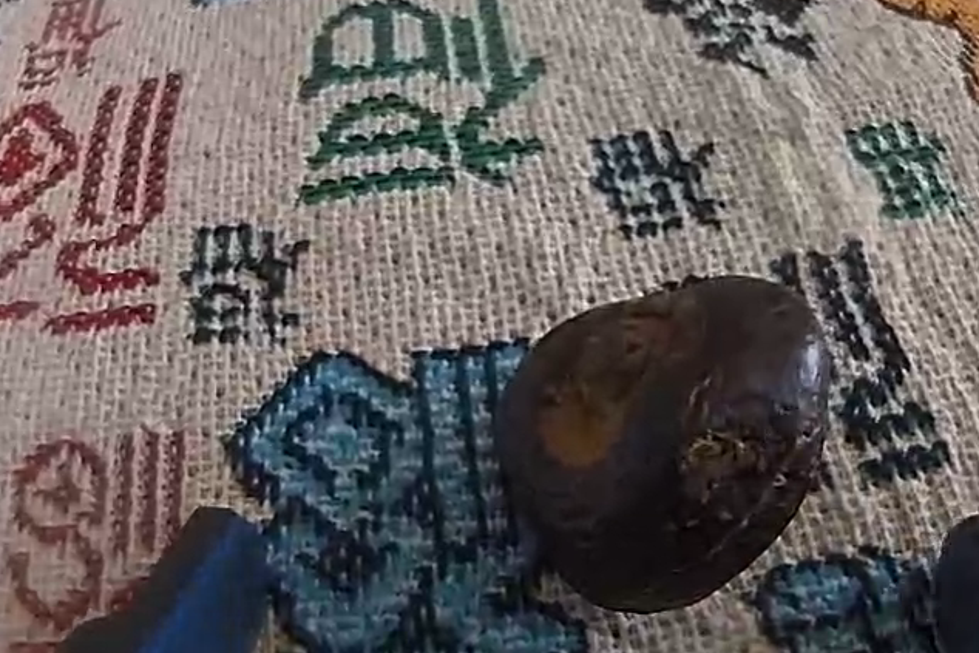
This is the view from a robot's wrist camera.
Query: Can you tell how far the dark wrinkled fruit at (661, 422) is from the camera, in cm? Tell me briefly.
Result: The estimated depth of the dark wrinkled fruit at (661, 422) from the camera is 10.1 centimetres.
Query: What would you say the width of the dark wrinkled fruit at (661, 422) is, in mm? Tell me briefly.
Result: The dark wrinkled fruit at (661, 422) is roughly 37 millimetres across.
